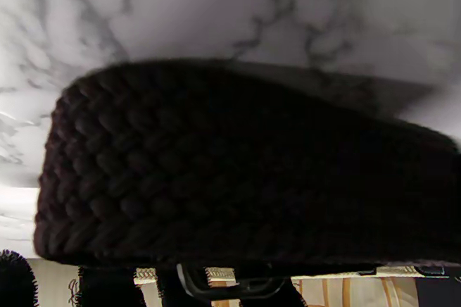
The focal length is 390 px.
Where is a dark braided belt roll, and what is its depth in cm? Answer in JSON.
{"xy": [213, 170], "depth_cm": 5.9}
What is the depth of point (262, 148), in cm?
6.4
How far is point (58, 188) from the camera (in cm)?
6.1
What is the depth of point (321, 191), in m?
0.068
